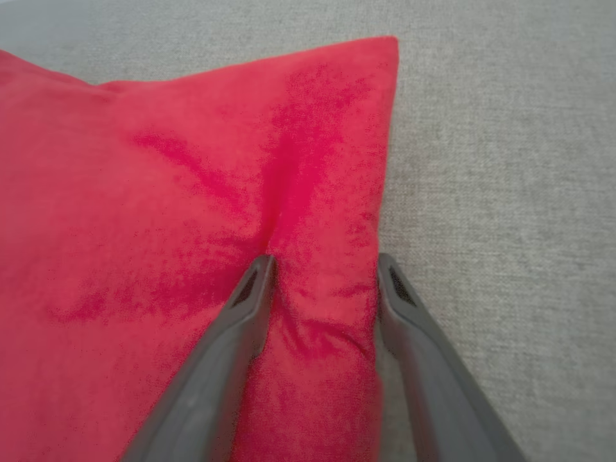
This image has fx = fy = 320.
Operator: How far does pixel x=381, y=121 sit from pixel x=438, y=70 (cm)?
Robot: 5.5
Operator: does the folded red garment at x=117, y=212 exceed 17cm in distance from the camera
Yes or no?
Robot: no
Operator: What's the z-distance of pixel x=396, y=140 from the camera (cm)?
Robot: 12.1
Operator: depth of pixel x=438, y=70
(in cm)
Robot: 13.6
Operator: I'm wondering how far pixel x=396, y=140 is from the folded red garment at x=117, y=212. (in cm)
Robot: 10.5
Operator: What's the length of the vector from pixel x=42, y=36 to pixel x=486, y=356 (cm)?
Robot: 36.4
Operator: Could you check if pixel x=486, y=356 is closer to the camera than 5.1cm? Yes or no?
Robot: no
